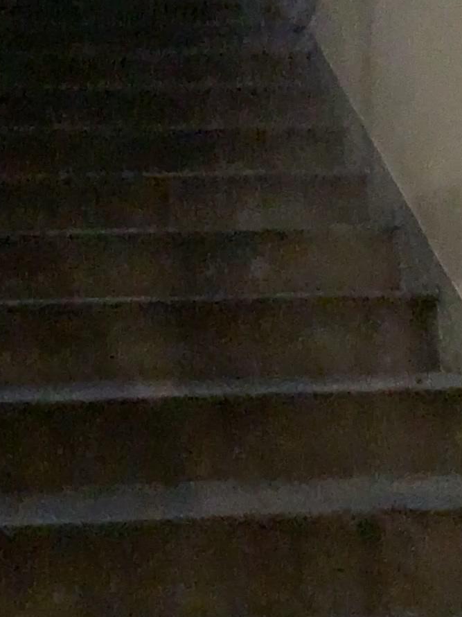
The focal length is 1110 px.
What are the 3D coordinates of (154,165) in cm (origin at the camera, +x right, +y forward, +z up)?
(-23, 339, 44)

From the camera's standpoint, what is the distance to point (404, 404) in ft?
7.30

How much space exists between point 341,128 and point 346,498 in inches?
76.4

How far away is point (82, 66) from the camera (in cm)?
413

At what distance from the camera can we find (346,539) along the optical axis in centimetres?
183

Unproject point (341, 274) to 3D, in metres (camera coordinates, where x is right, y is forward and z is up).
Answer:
(0.27, 2.69, 0.08)

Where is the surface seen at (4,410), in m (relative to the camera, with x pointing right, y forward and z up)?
(-0.44, 2.14, -0.20)

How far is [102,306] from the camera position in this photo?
2554 mm

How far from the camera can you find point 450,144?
242cm

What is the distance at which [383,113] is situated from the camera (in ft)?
9.92

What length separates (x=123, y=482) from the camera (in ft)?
6.69

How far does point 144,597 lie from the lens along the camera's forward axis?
1.77 meters

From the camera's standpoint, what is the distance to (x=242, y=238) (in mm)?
2916
